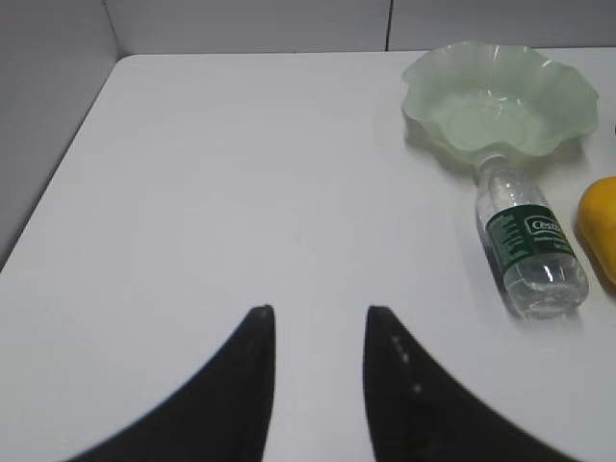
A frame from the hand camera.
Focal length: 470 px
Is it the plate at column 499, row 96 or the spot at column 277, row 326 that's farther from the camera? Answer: The plate at column 499, row 96
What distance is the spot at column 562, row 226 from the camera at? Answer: 45.6 centimetres
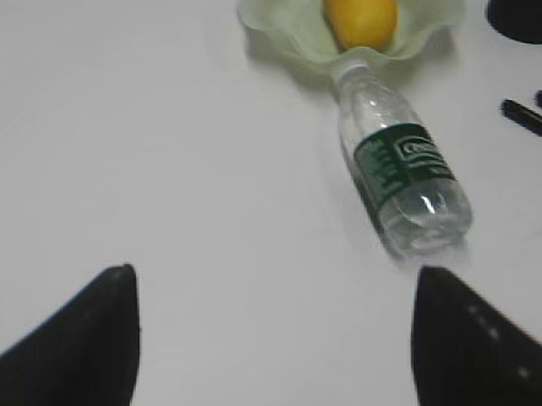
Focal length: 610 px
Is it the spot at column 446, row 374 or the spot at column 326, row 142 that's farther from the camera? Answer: The spot at column 326, row 142
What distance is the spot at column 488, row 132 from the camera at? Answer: 49.9 centimetres
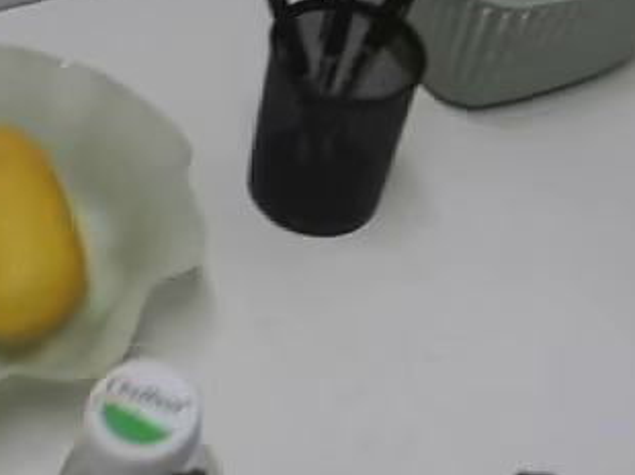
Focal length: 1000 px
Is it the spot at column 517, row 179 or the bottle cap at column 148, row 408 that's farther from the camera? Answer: The spot at column 517, row 179
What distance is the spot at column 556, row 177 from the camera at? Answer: 61.8 centimetres
